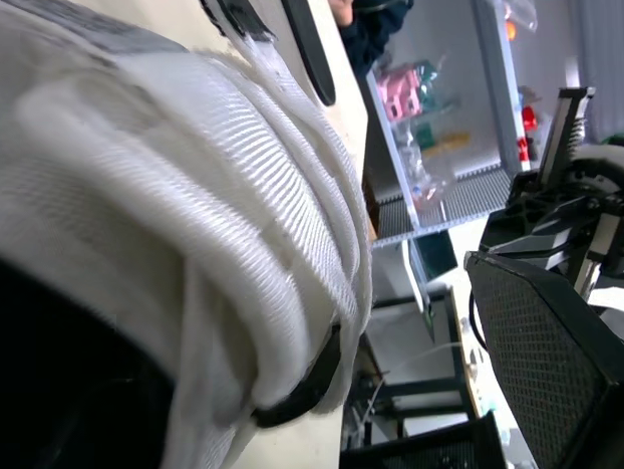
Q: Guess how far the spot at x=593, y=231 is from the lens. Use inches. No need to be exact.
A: 7 in
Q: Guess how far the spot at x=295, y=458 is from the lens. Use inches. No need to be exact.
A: 8 in
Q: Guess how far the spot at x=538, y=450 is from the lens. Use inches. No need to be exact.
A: 3 in
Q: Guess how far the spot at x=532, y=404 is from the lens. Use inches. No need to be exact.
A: 3 in
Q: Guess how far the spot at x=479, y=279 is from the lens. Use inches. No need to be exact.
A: 4 in
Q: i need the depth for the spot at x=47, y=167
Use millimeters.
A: 63 mm
